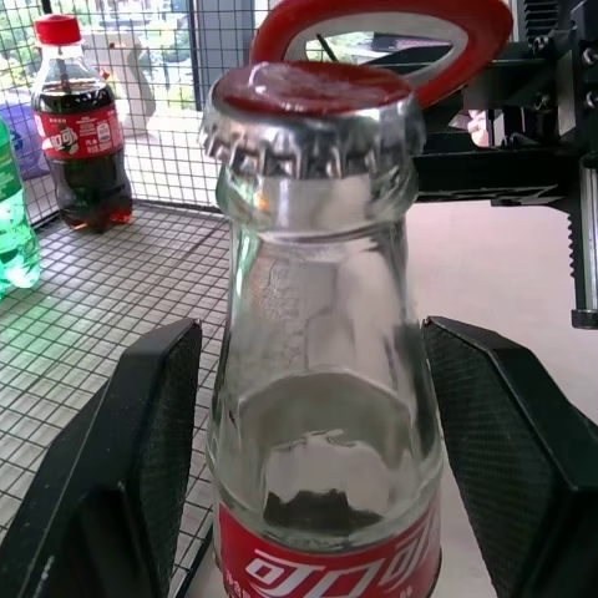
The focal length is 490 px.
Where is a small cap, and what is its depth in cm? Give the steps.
Pixel: (57, 30)
Opposite edges: (35, 29), (79, 29)
Size in pixels = 79 − 35 = 44 px
True size ≈ 2.8 cm
Depth = focal length × true size / size in pixels = 490 × 2.8 / 44 = 31.2 cm
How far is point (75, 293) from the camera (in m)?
0.334
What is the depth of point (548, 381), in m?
0.069
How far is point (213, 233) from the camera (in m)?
0.405
